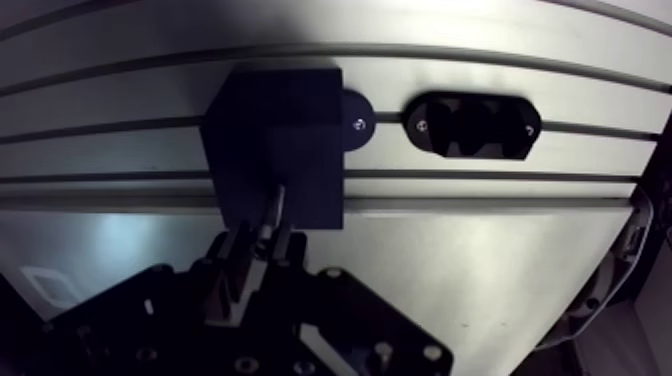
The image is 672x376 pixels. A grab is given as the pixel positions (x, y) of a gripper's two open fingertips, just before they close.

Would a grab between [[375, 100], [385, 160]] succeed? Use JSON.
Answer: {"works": false, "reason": "misses"}

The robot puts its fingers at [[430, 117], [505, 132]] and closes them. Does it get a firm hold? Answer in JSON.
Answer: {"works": false, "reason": "too_narrow"}

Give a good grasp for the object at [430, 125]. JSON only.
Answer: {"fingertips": [[466, 163], [487, 77]]}

